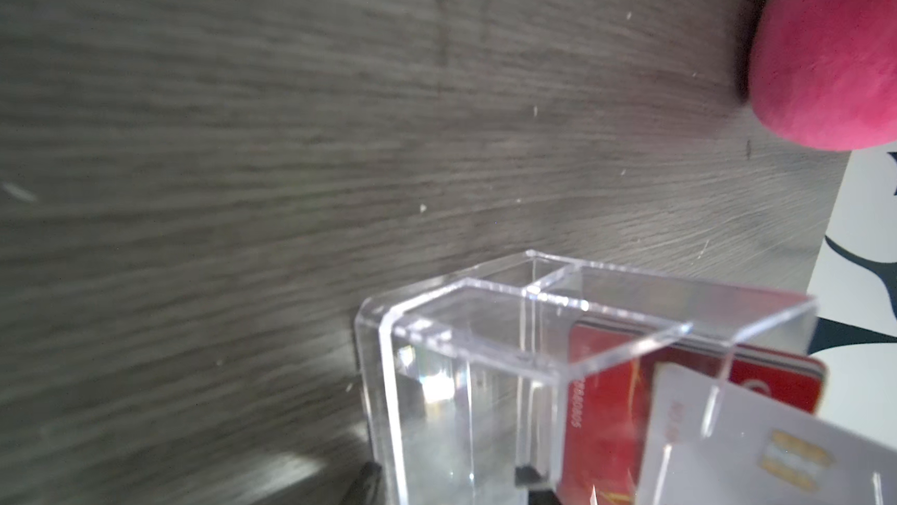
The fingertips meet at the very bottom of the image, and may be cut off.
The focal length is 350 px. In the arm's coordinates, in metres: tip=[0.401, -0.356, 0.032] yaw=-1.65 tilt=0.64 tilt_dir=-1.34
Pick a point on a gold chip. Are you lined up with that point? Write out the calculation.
Gold chip: at (796, 461)
Where the gripper would land if lowered vertically: (406, 450)
Offset right in the image ≈ 0.051 m
Offset up in the image ≈ 0.022 m, after correcting for the viewing angle (in raw pixels, the point is below the landing spot)
Image right, in the arm's axes = (cos(yaw), sin(yaw)) = (cos(-1.65), sin(-1.65)) = (-0.079, -0.997)
Image up, in the arm's axes = (-sin(yaw), cos(yaw)) = (0.997, -0.079)
Move = offset right × image right + offset up × image up = 0.051 × (-0.079, -0.997) + 0.022 × (0.997, -0.079) = (0.018, -0.053) m
Target = tip + move = (0.401, -0.356) + (0.018, -0.053) = (0.419, -0.409) m
Distance to move = √(0.018² + (-0.053)²) = 0.056 m
Lined up (within 0.02 m)? 0.056 ≥ 0.02, so no
